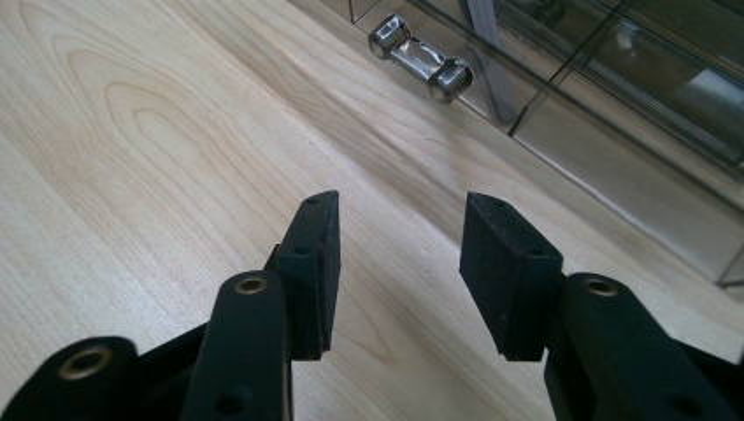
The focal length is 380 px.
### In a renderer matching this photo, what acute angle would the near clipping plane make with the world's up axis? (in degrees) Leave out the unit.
70

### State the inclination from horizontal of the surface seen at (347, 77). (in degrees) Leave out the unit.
0

